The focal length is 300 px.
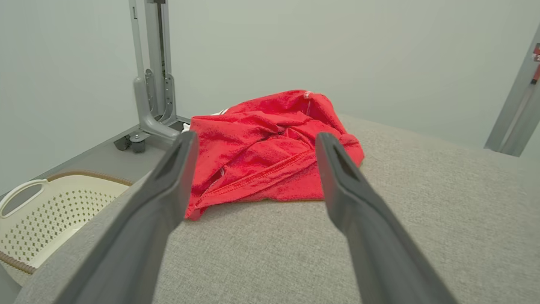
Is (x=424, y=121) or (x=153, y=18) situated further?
(x=153, y=18)

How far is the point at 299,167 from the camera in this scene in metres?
0.329

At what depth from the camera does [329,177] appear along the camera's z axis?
0.296 ft

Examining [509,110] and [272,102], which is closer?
[272,102]

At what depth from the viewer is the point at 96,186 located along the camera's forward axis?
689 millimetres

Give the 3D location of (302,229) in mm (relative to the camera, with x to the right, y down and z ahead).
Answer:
(31, 74, 297)

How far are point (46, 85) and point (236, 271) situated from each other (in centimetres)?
72.8

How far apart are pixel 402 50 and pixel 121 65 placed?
0.802 metres

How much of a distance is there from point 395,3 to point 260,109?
0.494 meters

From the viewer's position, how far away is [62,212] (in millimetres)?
671

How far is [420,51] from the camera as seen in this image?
70.9 cm

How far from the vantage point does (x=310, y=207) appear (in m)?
0.321

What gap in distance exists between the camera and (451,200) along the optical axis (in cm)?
34.5

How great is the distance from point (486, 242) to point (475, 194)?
78 millimetres

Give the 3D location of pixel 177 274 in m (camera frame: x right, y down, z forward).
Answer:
(-0.080, 0.105, 0.255)

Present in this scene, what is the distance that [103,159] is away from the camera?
0.968 m

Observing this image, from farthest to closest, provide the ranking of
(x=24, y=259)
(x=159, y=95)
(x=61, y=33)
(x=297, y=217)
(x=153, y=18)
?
(x=159, y=95)
(x=153, y=18)
(x=61, y=33)
(x=24, y=259)
(x=297, y=217)

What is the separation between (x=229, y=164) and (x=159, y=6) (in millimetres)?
824

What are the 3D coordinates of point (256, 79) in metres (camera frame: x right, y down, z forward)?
(-0.043, -0.230, 0.910)

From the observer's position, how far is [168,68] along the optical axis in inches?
40.20

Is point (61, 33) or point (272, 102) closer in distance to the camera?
point (272, 102)

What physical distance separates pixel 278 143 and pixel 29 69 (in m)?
0.672

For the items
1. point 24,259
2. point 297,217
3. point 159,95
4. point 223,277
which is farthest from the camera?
point 159,95
